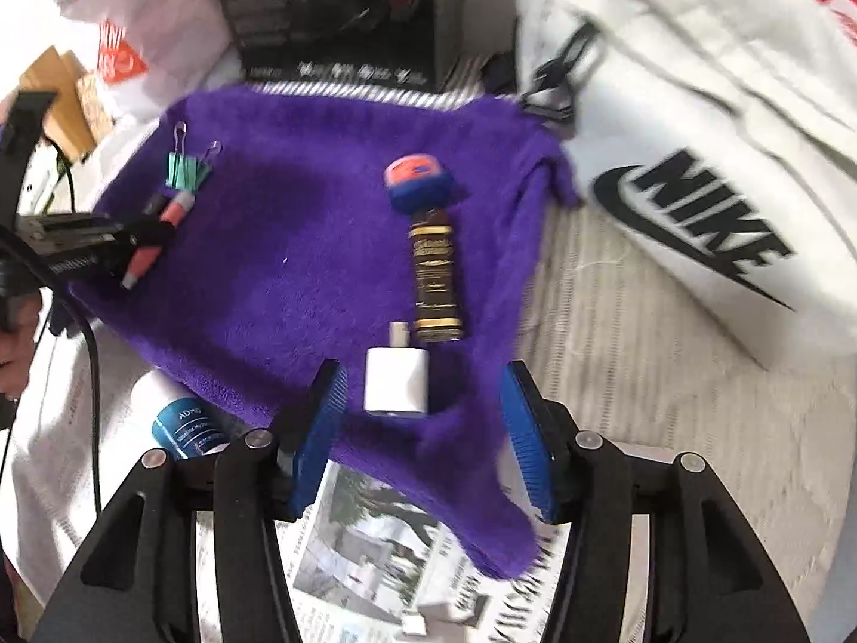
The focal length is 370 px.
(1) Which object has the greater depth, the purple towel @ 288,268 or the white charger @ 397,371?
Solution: The purple towel.
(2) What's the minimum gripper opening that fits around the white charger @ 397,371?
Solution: 2.7 centimeters.
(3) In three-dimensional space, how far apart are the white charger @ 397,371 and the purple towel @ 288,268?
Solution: 10.1 centimeters.
